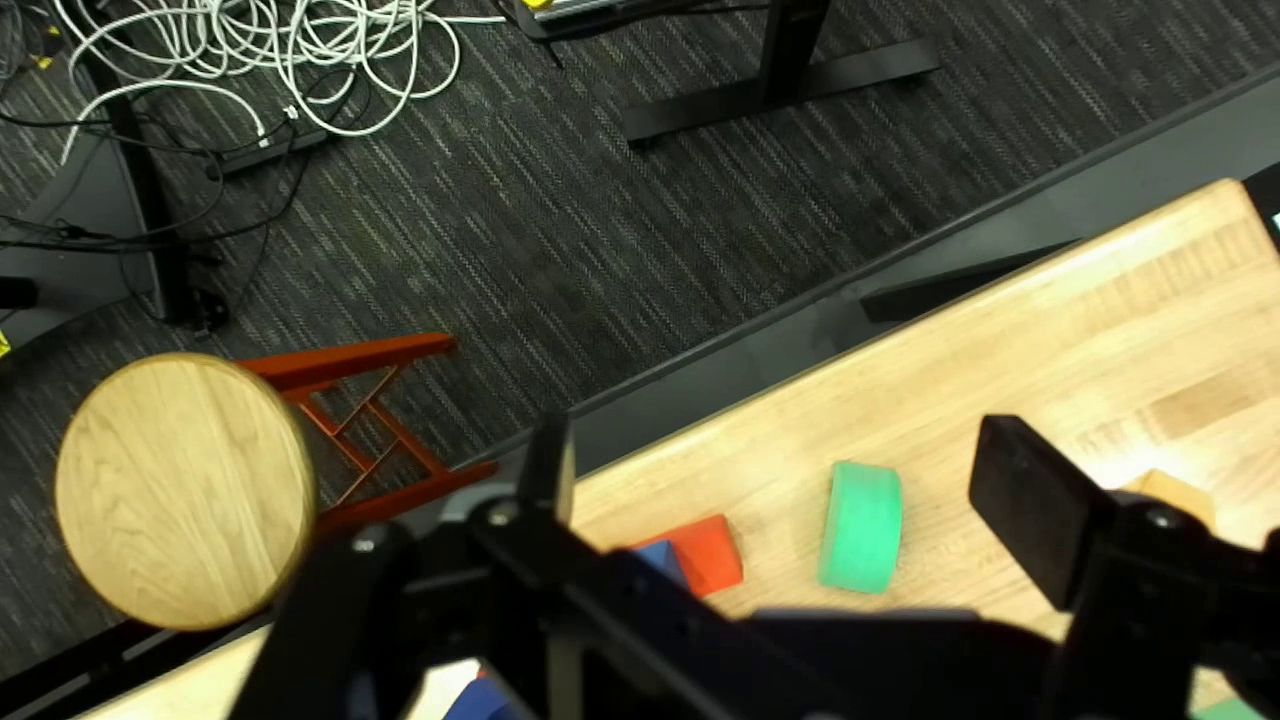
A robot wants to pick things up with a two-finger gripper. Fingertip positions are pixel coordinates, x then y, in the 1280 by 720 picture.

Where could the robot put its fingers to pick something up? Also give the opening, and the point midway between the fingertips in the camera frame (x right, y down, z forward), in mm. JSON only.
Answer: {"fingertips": [[809, 517], [904, 534]], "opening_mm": 60, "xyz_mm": [138, 106, 468]}

